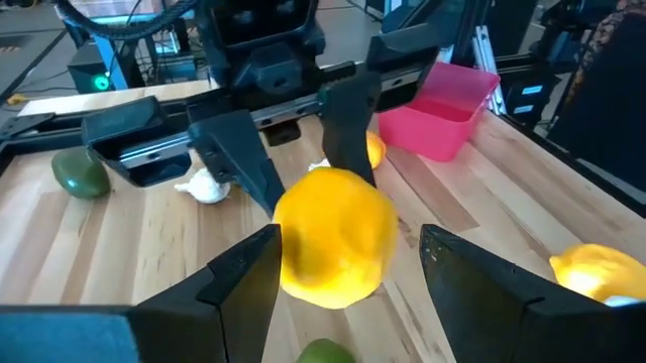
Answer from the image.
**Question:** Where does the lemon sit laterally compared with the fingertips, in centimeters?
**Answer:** 0.6 centimetres to the left.

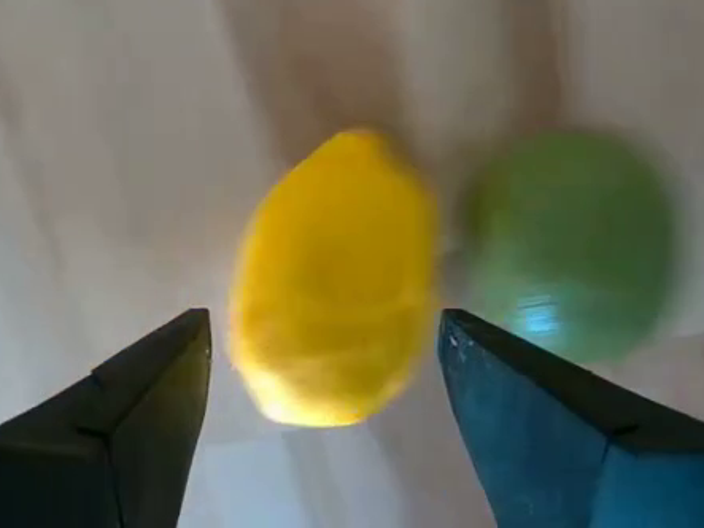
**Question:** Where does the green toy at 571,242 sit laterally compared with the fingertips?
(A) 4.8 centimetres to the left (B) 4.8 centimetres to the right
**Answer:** B

